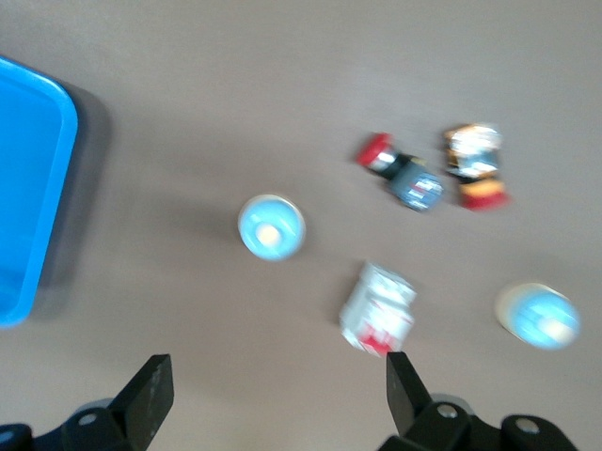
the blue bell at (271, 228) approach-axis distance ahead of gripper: 17.4 centimeters.
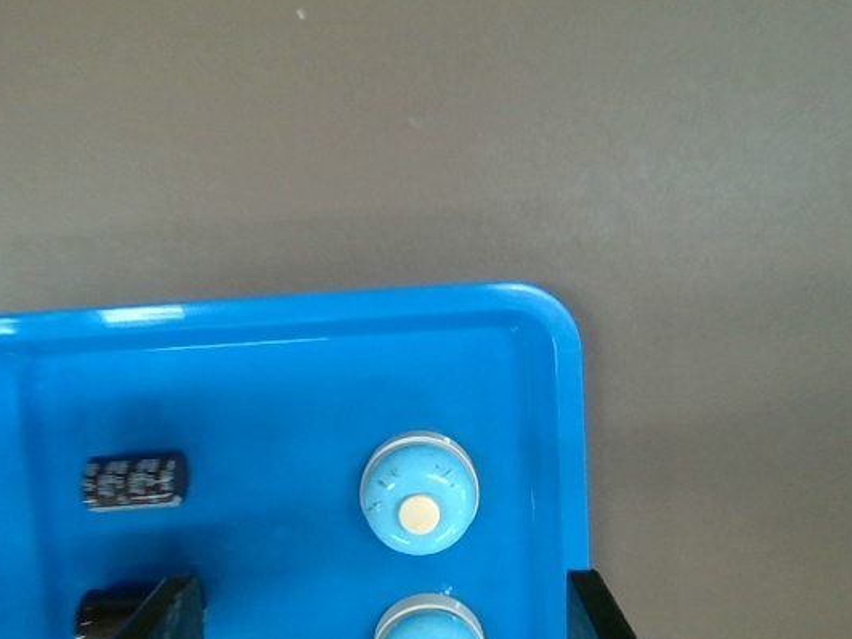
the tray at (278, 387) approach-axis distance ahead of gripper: 18.4 centimeters.
